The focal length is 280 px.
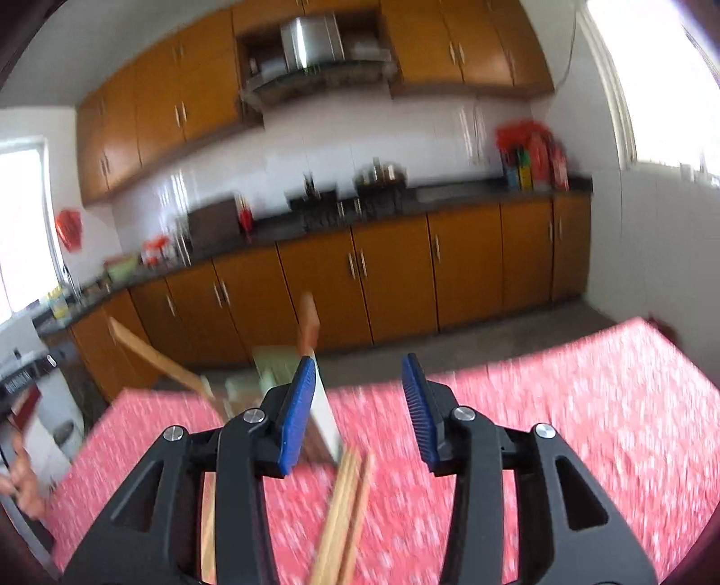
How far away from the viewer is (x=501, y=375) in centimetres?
38.3

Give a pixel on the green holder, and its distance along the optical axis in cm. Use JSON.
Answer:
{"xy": [275, 366], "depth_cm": 29.5}

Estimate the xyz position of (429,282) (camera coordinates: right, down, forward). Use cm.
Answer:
(36.0, -4.9, 139.0)

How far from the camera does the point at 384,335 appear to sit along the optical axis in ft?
4.949

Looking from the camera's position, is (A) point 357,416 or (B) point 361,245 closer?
(A) point 357,416

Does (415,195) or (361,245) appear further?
(415,195)

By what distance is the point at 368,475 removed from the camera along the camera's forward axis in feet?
0.904

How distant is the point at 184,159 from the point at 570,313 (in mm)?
2877

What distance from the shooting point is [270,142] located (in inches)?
62.28

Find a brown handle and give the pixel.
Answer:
[308,324]

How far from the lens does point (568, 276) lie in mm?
1389

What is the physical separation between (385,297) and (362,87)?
1.371 m

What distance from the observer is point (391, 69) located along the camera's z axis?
119.4 centimetres

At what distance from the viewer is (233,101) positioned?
115.6 centimetres

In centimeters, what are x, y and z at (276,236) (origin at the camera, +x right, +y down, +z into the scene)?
(-41.5, -28.3, 133.2)

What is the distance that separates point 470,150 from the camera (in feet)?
5.325

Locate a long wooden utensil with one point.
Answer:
[152, 359]

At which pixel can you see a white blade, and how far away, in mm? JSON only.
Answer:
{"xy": [326, 418], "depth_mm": 294}

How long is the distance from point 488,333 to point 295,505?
147.0 cm

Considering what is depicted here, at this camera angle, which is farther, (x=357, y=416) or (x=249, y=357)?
(x=249, y=357)

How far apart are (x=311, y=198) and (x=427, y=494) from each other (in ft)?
4.463
